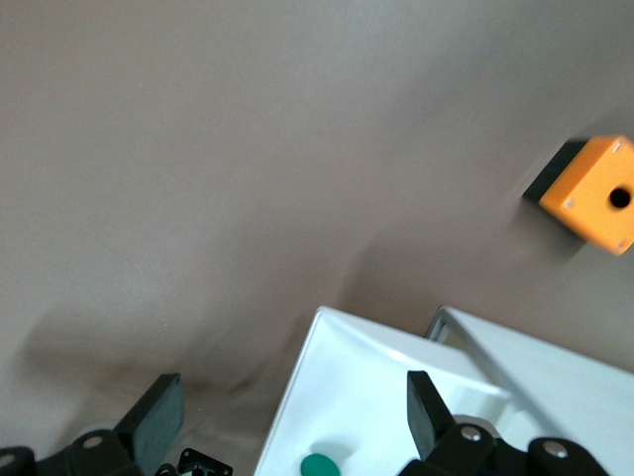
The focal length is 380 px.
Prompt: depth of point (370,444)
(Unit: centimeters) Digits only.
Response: 35.2

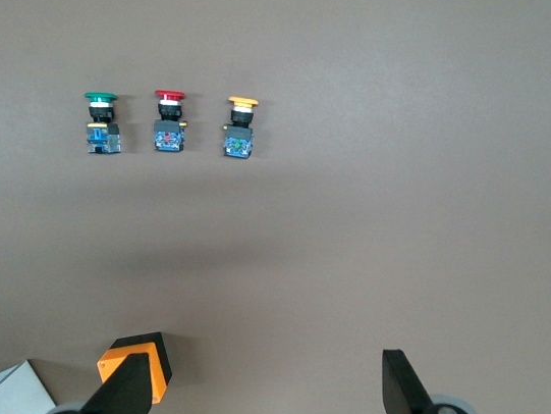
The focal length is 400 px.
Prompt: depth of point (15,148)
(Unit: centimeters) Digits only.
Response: 55.7

